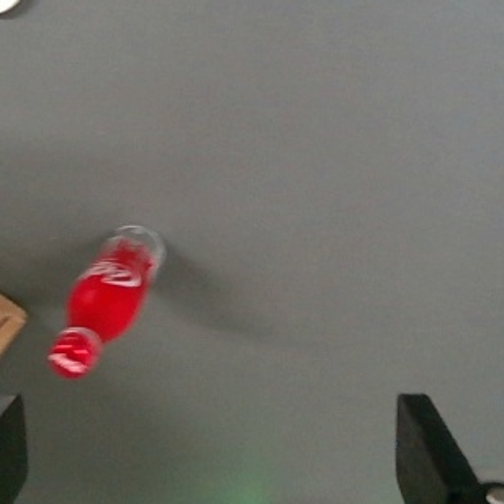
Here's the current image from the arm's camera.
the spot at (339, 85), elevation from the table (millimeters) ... 0
